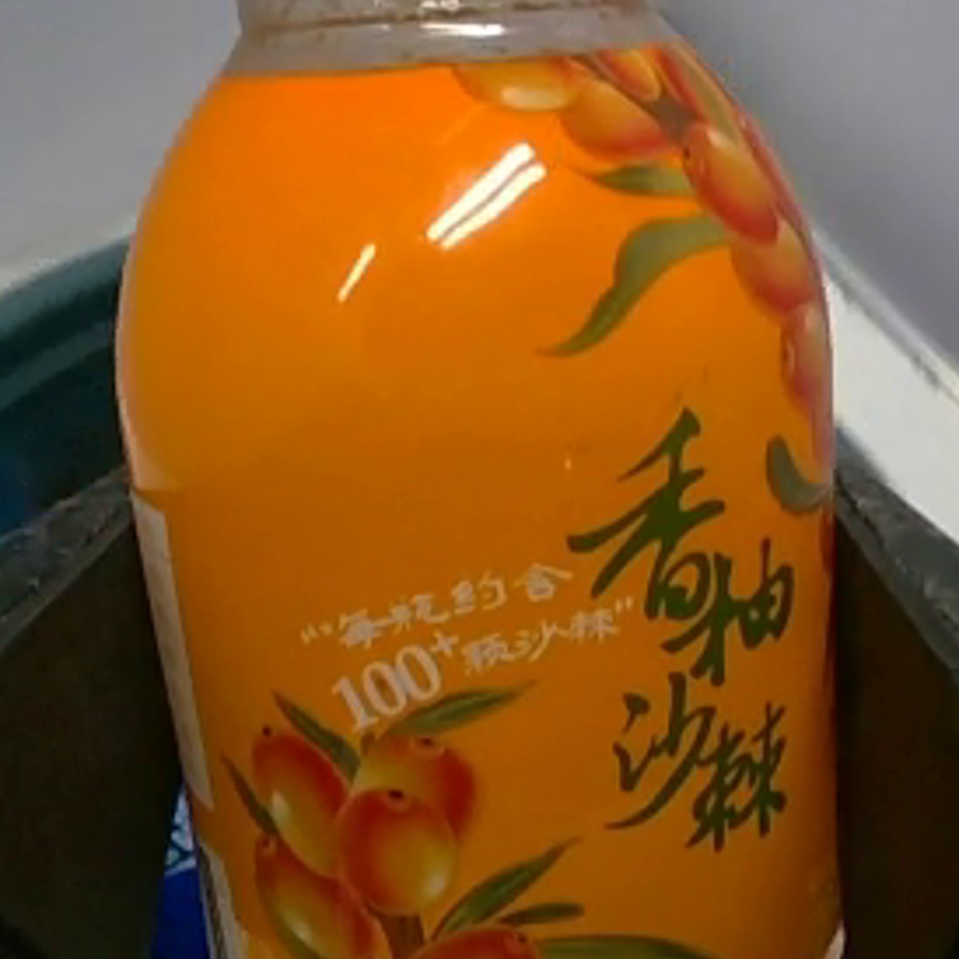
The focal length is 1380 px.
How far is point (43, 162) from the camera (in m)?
0.518
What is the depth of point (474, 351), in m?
0.098
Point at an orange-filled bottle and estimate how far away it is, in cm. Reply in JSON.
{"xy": [481, 400], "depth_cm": 9.8}
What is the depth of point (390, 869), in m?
0.107
